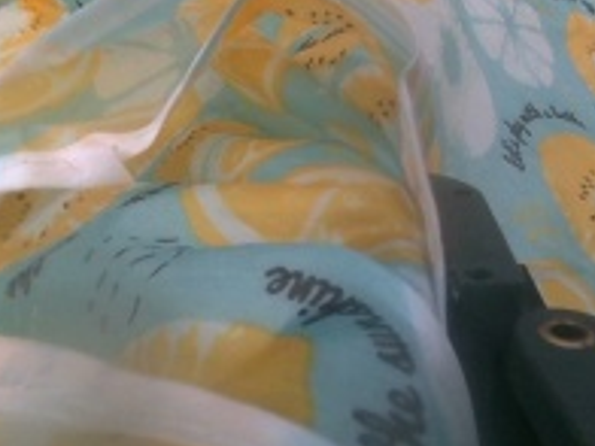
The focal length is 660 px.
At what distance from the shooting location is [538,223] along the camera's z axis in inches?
6.59

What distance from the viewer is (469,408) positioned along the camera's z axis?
75mm

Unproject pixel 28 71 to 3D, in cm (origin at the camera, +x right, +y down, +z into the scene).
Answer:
(-6.8, -3.9, 17.3)

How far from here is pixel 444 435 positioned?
2.83 inches

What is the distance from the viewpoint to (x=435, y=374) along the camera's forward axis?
0.07 m

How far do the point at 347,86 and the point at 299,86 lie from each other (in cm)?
1.3

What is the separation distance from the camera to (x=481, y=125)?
17.8 centimetres

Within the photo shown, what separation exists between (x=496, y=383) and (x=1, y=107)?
0.14 m

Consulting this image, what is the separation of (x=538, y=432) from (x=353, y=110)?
0.382 ft

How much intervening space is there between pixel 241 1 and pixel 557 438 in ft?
0.48

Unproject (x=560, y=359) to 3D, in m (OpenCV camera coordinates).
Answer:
(0.026, 0.014, 0.065)

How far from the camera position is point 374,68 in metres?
0.17

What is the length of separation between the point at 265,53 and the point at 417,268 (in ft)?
0.34

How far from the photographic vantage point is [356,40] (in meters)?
0.17

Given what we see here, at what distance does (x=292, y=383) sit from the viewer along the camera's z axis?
0.247 feet

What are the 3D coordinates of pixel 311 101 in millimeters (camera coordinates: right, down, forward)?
(4, -32, 171)

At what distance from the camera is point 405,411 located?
0.236 ft
